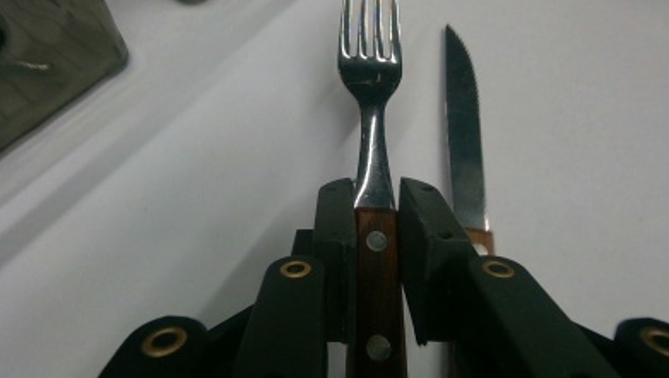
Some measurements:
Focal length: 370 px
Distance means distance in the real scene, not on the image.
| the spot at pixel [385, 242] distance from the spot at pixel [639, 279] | 0.11 m |
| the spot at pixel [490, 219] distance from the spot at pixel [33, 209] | 0.16 m |
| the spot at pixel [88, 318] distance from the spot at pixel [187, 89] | 0.09 m |
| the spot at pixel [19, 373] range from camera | 0.10 m |
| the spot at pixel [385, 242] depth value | 0.09 m |
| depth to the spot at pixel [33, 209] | 0.12 m |
